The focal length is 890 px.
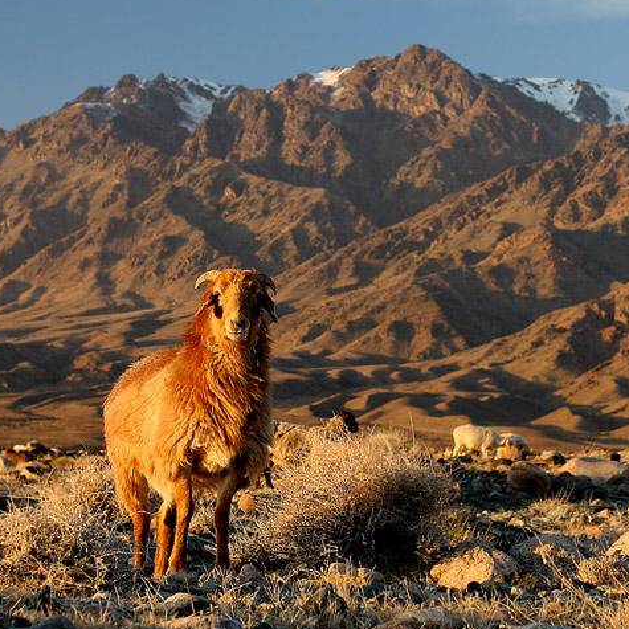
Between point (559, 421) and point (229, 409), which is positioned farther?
point (559, 421)

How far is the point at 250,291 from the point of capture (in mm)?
7062

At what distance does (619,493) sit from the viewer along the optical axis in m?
13.6

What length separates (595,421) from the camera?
5894 cm

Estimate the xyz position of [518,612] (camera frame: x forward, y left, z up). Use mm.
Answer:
(5415, -1244, -1819)

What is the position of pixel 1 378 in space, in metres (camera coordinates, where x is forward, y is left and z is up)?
(78.13, 27.40, -5.59)

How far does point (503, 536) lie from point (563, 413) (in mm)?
54345

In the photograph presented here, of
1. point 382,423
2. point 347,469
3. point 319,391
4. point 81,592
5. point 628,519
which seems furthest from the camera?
point 319,391

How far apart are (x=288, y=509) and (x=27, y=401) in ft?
202

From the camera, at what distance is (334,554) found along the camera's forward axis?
25.7ft

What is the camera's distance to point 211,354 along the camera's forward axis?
7.31 metres

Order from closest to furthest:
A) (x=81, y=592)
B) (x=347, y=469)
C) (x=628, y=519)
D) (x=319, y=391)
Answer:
(x=81, y=592) < (x=347, y=469) < (x=628, y=519) < (x=319, y=391)

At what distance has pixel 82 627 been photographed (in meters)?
4.61

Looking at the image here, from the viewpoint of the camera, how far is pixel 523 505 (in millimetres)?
12386

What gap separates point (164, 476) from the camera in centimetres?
716

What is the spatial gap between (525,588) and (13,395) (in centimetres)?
6823

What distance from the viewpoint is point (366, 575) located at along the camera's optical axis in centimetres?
684

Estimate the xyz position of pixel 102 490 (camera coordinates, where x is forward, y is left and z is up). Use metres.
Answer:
(10.97, 2.61, -2.17)

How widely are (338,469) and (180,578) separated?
7.33ft

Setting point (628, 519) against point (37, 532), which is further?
point (628, 519)

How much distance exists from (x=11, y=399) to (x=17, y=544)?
63.0m

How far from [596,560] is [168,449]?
3498 mm

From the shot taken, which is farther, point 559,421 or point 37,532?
point 559,421
